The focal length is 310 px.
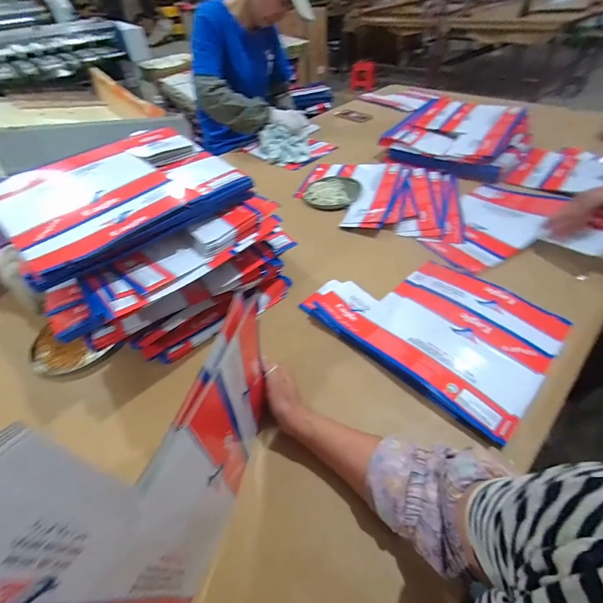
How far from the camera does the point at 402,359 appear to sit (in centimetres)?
50.0

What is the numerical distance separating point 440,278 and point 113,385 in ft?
2.142

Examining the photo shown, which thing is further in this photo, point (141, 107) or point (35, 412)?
point (141, 107)

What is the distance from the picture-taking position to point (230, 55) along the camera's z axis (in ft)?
3.638

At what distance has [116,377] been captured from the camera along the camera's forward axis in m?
0.533

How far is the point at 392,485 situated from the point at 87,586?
0.279 metres

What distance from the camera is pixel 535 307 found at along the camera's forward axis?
56.4 centimetres

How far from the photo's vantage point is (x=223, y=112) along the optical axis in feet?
3.717

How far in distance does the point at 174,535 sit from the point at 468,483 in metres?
0.273

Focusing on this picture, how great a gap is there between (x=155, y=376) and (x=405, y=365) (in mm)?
415

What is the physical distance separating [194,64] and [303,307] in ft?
3.373

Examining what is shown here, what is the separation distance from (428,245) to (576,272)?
27.4 cm

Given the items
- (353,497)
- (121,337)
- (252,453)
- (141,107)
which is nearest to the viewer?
(353,497)

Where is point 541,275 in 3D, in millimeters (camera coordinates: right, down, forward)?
(447, -49, 580)

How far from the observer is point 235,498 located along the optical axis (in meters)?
0.395

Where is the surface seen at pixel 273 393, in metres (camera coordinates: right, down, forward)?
(-0.038, 0.124, 0.419)

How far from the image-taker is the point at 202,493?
291 millimetres

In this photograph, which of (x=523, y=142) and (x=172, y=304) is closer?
(x=172, y=304)

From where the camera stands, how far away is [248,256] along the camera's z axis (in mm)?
550

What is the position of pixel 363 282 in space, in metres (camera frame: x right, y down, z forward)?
(0.152, -0.046, 0.762)

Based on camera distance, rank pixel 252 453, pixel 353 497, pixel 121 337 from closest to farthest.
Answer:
pixel 353 497 → pixel 252 453 → pixel 121 337

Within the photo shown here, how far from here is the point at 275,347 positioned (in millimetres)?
658

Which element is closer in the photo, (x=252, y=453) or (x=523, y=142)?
(x=252, y=453)
